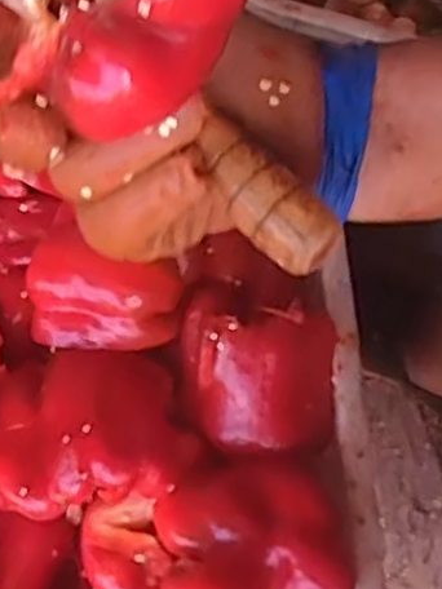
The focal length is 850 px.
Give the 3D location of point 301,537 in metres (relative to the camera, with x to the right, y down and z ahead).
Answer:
(0.040, 0.124, 0.476)

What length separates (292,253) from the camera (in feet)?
0.930

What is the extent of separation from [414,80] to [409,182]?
39mm

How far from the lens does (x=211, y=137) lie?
0.291m

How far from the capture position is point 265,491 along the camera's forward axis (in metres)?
0.487

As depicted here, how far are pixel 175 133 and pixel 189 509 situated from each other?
26.1 cm

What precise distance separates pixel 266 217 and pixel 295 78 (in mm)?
65

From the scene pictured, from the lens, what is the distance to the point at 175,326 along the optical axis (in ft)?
1.744

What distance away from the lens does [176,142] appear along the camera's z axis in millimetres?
285

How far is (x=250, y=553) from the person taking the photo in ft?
1.550

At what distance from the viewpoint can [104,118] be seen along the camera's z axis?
0.250m

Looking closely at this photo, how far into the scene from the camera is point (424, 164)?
32.6 cm

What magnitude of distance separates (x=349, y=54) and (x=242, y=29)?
4.7cm

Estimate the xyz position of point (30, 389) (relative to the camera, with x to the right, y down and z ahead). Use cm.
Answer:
(-11.4, 5.6, 51.4)

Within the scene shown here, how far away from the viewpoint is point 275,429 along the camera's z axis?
51.1 cm

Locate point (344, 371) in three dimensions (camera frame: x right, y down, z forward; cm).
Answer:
(7.1, 4.3, 52.4)
